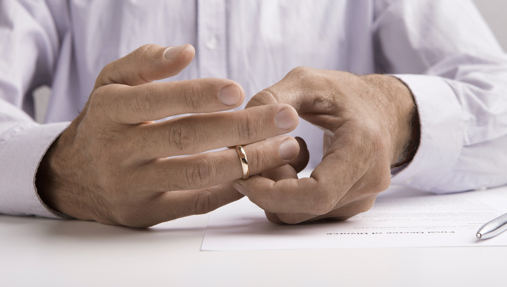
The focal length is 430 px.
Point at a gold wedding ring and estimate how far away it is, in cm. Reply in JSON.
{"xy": [243, 162], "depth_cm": 28.2}
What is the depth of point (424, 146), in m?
0.39
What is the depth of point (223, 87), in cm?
26.0
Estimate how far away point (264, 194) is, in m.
0.28
